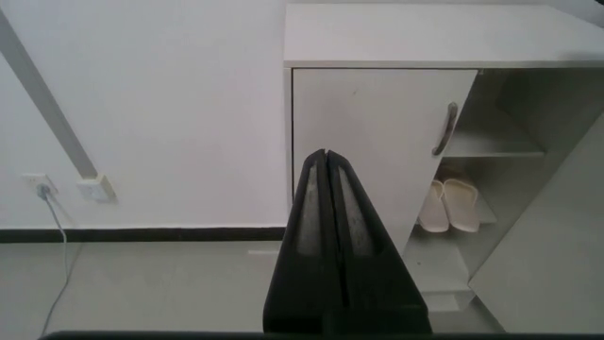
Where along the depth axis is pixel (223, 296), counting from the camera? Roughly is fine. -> Roughly 959 millimetres.
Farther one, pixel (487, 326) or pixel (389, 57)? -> Pixel (487, 326).
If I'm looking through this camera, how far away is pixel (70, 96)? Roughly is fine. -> Roughly 722 millimetres.
